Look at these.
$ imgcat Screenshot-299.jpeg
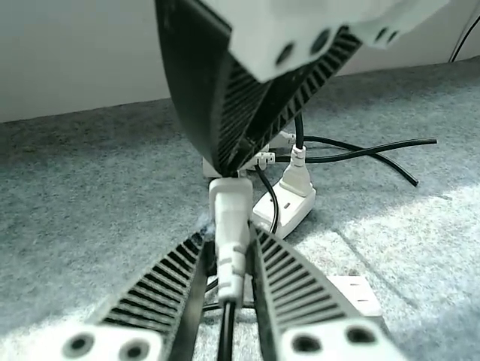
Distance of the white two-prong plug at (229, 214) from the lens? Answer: 0.122m.
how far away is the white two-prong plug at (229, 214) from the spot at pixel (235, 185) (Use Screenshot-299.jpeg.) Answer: 0.012m.
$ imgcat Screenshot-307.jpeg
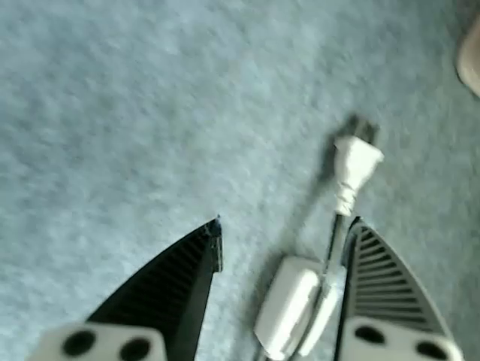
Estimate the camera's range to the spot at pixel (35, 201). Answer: 0.134m.
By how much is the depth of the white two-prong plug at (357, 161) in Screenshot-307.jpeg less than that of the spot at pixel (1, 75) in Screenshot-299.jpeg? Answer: 0.170m.
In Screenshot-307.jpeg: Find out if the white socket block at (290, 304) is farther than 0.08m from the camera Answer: Yes.
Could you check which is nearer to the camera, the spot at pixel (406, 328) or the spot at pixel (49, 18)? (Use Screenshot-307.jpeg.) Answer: The spot at pixel (406, 328).
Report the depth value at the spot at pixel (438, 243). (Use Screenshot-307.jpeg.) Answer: 0.225m.
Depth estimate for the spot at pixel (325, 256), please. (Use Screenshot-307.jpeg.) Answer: 0.192m.
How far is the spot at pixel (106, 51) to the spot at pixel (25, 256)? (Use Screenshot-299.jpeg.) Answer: 0.228m.
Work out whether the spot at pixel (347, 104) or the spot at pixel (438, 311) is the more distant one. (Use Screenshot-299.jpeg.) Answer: The spot at pixel (347, 104).
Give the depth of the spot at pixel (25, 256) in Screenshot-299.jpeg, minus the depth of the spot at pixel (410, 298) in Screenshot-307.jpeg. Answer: 0.163m.
